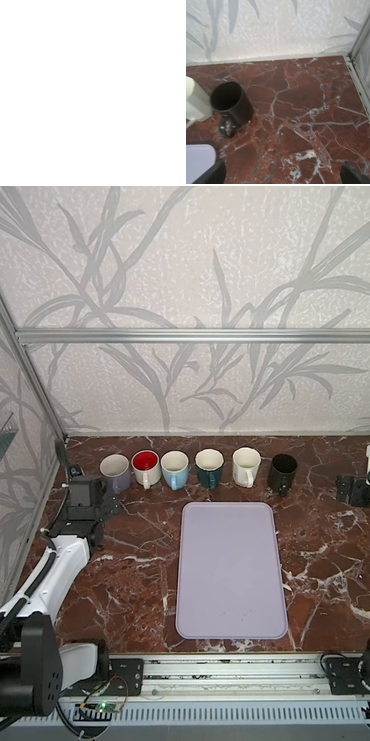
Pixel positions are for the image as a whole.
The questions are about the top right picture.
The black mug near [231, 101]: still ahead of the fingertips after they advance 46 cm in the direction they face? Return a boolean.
false
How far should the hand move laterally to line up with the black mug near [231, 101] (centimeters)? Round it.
Looks like 14 cm left.
